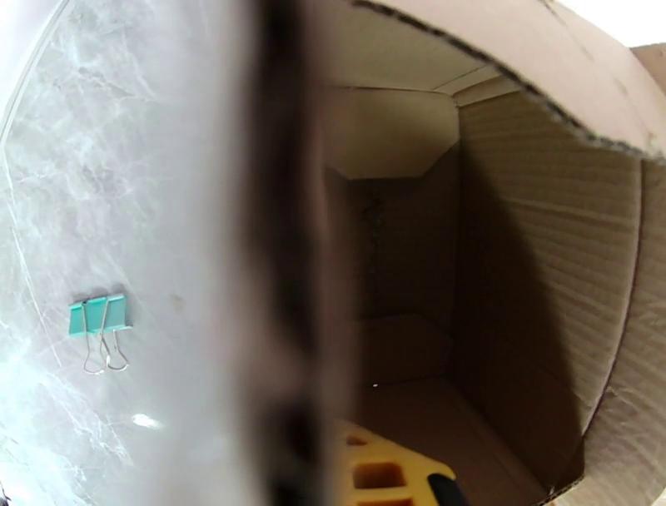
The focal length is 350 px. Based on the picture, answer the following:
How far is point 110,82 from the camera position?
0.641 ft

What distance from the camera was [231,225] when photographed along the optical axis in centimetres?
23.7

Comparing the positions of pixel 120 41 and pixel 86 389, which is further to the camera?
pixel 86 389

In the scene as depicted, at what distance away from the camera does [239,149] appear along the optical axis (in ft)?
0.761

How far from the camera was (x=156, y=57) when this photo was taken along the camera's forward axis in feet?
0.666

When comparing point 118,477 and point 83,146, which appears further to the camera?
point 118,477

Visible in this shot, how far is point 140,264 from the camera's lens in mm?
222

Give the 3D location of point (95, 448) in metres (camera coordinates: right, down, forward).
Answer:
(-0.204, 0.166, 0.220)

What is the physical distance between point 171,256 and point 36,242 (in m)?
0.119

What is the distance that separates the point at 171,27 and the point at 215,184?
0.449ft

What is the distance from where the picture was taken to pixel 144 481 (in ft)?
0.774

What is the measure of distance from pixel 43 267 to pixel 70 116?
0.116m

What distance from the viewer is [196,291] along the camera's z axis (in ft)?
0.771

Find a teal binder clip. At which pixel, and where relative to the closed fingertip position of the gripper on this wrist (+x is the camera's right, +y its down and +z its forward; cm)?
(98, 317), offset (-16.5, -0.8, 11.8)

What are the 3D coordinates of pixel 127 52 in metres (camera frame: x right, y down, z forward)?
(-0.151, -0.159, 0.195)

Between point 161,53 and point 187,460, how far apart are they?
32.9 cm

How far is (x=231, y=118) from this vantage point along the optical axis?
22.7 cm
